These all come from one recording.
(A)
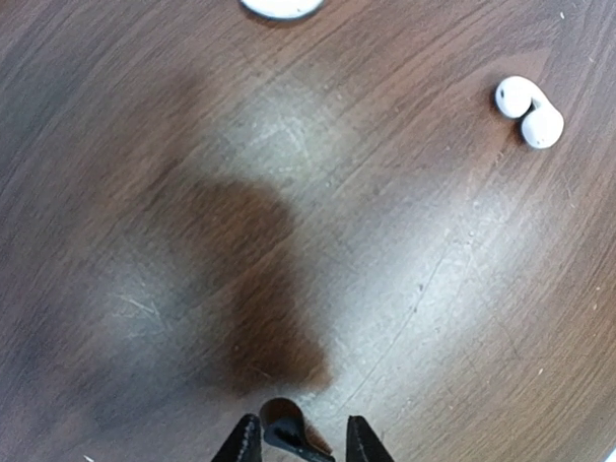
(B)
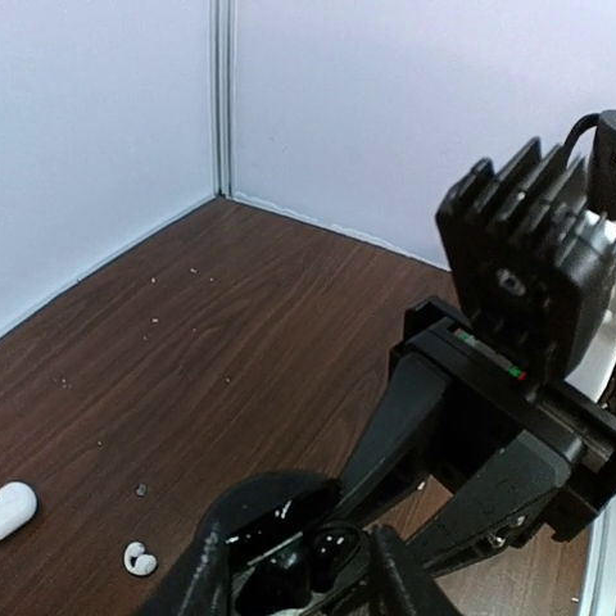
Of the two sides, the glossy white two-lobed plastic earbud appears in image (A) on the right.
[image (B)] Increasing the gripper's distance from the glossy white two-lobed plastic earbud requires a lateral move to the right.
